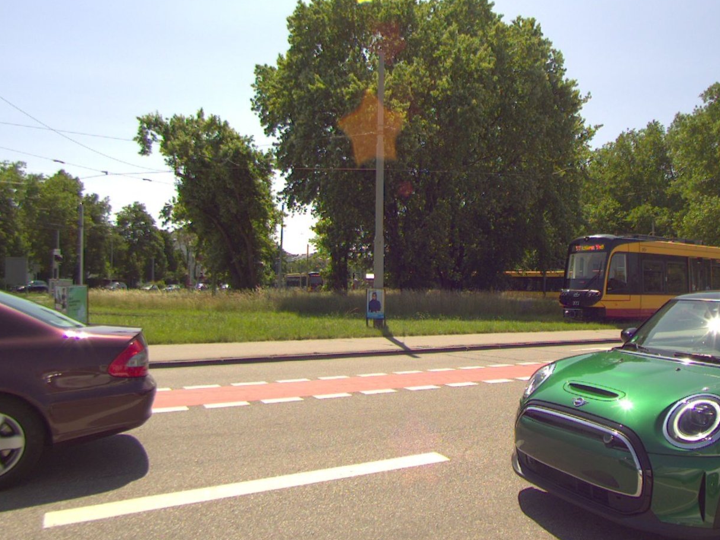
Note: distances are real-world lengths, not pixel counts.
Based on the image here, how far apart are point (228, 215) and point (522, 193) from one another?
20.8 meters

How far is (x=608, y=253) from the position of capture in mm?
24307

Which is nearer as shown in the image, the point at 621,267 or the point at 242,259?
the point at 621,267

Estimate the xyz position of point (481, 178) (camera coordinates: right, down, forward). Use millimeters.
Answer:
(6992, -5053, 33000)

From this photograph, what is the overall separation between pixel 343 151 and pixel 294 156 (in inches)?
151

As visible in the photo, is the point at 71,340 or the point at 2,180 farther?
the point at 2,180

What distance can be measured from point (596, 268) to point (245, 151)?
2392 cm

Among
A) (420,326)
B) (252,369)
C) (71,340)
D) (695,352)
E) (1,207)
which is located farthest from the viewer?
(1,207)

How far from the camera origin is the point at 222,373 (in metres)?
9.86

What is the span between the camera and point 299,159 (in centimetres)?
3382

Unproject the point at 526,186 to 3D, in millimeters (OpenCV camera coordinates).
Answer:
(9406, -4547, 32375)

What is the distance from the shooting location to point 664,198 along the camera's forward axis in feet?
238

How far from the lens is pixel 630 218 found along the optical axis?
73.3m

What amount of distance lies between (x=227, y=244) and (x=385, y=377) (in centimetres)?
3499

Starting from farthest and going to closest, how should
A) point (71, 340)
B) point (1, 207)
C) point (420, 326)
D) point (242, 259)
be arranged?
point (1, 207), point (242, 259), point (420, 326), point (71, 340)

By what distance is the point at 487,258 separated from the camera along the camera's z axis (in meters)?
40.7

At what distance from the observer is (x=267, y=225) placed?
42.7 metres

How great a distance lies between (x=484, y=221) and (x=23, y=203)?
7032 cm

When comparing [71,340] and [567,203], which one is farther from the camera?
[567,203]

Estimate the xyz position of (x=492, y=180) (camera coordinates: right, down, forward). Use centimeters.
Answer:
(801, -516, 3459)

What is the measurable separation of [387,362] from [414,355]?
4.84 feet

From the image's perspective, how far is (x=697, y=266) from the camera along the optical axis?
2472 cm

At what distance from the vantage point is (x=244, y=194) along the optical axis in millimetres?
39150
